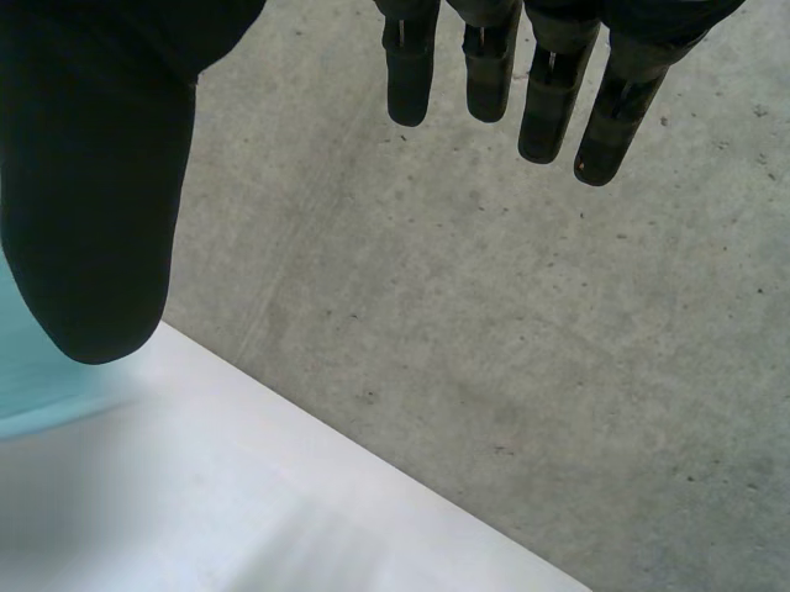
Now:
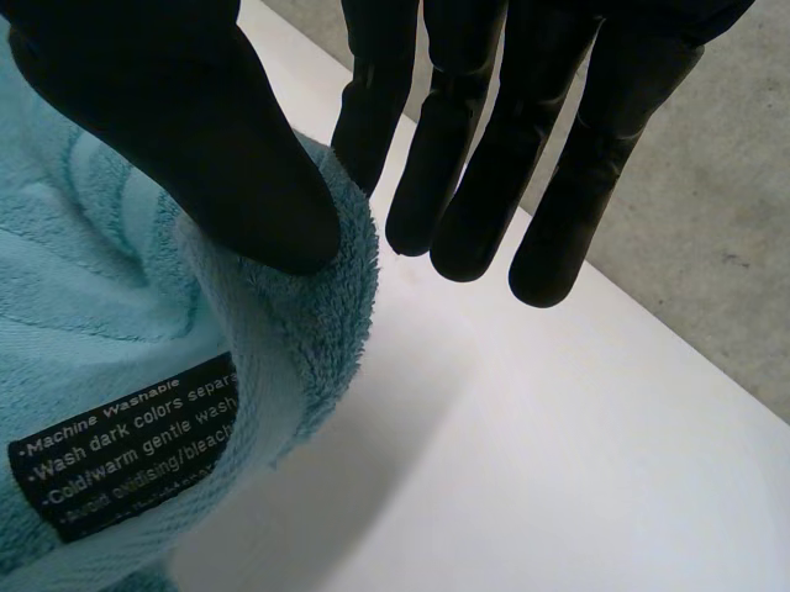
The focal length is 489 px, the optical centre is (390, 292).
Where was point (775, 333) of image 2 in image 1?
[547, 504]
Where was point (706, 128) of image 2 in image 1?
[457, 354]
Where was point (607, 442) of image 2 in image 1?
out of view
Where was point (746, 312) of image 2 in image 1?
[523, 491]
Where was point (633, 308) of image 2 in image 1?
[438, 506]
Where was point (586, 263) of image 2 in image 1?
[395, 469]
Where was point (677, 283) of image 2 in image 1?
[468, 475]
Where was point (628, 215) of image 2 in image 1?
[419, 424]
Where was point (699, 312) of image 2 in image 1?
[490, 497]
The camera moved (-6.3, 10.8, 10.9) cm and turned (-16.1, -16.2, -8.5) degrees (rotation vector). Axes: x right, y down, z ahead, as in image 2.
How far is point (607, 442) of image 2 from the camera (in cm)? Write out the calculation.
Same point in image 1: out of view, so can't triangulate
Depth by eye: about 34.5 cm
